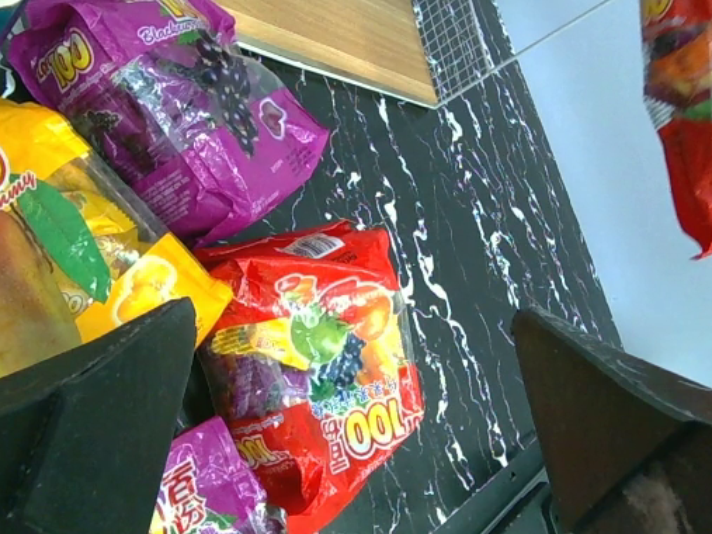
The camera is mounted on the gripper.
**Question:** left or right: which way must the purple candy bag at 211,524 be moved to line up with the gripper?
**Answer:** Right

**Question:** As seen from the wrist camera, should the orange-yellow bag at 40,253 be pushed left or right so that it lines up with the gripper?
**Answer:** Right

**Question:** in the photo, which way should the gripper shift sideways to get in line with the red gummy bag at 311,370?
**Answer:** Left

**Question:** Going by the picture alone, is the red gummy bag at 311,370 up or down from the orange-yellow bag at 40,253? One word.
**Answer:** Down

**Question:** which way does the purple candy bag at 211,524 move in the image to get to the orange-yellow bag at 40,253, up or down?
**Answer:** Up

